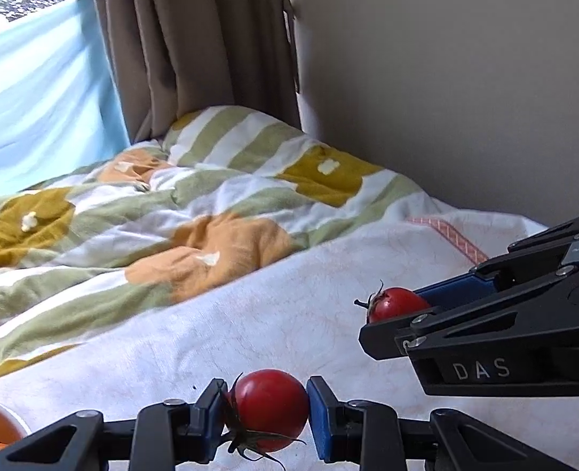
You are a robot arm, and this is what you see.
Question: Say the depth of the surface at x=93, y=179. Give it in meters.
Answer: I'd estimate 1.015 meters.

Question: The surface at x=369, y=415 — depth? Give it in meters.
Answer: Roughly 0.093 meters.

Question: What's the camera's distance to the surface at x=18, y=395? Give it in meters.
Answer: 0.231 meters, roughly.

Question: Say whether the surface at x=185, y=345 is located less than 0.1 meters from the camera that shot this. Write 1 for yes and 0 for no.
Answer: 0

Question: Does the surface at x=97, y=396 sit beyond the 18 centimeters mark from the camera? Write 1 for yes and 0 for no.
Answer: 1

